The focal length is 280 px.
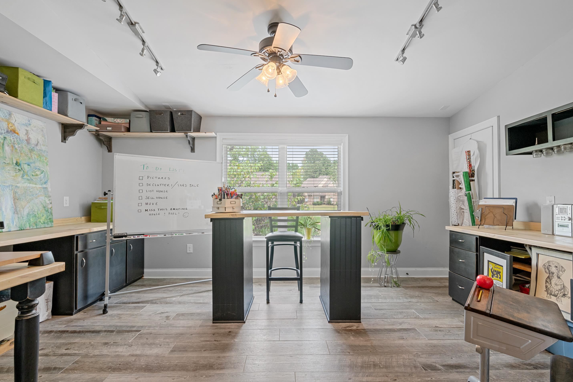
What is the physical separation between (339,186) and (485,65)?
221 centimetres

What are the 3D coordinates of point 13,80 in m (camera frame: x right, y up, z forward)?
(-2.33, 0.94, 2.41)

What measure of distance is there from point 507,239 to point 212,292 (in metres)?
2.48

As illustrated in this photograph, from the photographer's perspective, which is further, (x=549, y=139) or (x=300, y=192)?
(x=300, y=192)

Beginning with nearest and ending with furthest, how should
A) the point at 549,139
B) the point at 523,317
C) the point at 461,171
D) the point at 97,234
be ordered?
1. the point at 523,317
2. the point at 549,139
3. the point at 97,234
4. the point at 461,171

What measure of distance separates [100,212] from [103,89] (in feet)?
4.94

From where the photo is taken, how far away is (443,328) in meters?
2.44

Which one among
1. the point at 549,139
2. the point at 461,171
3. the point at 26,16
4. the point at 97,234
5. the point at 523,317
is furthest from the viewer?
the point at 461,171

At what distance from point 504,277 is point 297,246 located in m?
1.87

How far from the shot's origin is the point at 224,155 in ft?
13.9

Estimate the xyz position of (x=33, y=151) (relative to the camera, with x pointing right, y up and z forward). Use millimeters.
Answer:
(-2548, 395, 2839)

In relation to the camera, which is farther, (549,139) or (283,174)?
(283,174)

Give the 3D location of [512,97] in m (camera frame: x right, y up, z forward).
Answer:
(2.32, 0.96, 2.92)

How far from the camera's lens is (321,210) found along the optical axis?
4141 millimetres

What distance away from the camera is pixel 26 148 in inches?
109

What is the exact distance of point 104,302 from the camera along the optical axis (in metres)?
2.95

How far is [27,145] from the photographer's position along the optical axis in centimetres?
278

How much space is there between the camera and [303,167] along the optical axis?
4270 millimetres

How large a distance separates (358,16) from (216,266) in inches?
89.6

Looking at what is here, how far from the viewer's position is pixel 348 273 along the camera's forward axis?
2.56 m

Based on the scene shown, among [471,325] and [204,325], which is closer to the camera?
[471,325]

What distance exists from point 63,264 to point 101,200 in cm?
268

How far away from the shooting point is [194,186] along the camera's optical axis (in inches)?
134
